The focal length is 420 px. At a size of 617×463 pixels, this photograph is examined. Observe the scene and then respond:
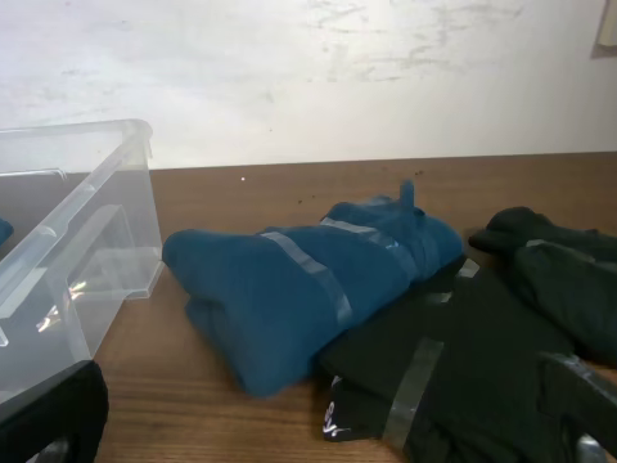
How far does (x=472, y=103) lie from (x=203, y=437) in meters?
0.513

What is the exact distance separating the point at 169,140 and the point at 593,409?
0.621 m

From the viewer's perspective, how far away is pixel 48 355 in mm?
231

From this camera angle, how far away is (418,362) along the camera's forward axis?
23.2 cm

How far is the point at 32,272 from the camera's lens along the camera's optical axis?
0.203m

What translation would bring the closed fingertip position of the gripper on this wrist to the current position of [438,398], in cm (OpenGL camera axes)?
(6.9, -5.2, -12.1)

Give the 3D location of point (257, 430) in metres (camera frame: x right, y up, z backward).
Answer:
(-0.032, -0.123, -0.258)

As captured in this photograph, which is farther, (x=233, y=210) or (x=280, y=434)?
(x=233, y=210)

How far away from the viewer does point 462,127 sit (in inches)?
22.84

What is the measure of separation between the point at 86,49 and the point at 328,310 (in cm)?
51.3

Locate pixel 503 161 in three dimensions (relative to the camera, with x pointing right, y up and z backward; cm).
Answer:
(27.1, 9.8, -58.2)

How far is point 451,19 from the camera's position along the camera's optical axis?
0.505 metres

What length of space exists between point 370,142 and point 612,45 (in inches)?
12.31

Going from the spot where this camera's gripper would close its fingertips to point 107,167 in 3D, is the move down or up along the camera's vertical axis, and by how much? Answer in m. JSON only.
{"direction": "up", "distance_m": 0.079}

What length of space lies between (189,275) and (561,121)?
543 mm

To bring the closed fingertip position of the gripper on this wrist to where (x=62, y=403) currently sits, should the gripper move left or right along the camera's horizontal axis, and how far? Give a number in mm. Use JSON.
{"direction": "left", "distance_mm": 42}

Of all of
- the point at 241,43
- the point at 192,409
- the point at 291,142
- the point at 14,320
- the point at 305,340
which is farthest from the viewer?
the point at 291,142

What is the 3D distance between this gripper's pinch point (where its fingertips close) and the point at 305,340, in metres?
0.160

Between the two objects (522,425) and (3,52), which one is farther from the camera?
(3,52)

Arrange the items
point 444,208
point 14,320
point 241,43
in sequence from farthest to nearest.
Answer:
point 241,43
point 444,208
point 14,320

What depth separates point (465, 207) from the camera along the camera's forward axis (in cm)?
47.8

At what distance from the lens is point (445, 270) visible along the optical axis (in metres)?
0.311

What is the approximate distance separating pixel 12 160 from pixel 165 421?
0.285 meters

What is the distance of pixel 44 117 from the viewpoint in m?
0.604

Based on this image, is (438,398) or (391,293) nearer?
(438,398)

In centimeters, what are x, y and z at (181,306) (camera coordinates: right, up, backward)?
(-11.0, -6.5, -36.1)

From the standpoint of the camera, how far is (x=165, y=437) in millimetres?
256
